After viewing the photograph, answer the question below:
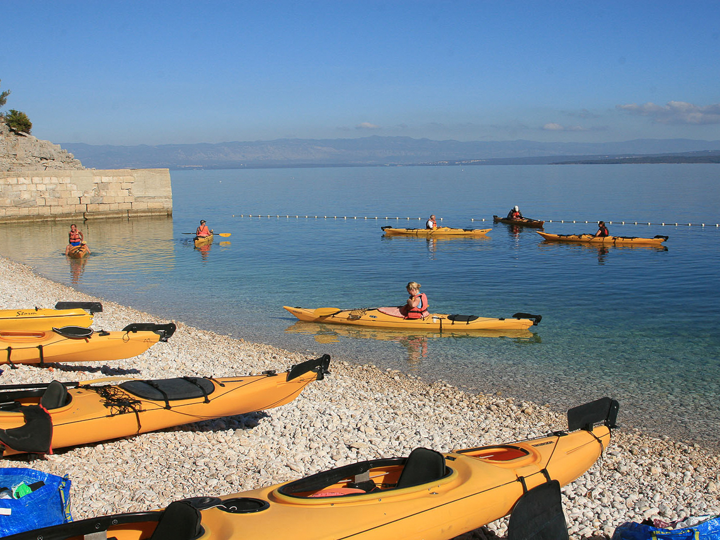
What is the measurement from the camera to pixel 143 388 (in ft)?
21.5

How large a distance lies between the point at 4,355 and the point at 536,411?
7079 mm

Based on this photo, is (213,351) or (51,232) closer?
(213,351)

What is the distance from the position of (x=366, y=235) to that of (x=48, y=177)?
16.7 meters

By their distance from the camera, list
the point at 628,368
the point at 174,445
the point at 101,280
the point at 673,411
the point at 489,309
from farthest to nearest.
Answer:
the point at 101,280
the point at 489,309
the point at 628,368
the point at 673,411
the point at 174,445

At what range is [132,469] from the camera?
5.80 metres

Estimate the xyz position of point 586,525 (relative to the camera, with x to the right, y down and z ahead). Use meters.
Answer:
(1.86, 2.10, 4.99)

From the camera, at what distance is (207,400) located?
6420mm

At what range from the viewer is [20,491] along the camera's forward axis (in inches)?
172

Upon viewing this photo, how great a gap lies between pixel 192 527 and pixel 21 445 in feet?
9.76

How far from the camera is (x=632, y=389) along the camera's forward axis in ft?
29.5

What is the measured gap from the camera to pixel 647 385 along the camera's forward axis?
914 centimetres

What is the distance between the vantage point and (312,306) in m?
15.0

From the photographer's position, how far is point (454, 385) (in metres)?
9.21

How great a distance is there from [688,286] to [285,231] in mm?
20318

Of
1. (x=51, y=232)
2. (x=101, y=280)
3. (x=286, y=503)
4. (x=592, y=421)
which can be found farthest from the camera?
(x=51, y=232)

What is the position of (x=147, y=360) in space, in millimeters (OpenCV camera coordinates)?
(-3392, 1440, 9739)

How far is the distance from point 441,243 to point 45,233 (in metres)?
18.6

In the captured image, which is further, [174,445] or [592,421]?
[174,445]

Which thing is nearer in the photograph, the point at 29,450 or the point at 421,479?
the point at 421,479

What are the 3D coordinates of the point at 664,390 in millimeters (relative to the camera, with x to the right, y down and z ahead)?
(4479, 1777, 8904)

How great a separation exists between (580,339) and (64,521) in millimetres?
9877

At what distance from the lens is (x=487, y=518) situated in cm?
424
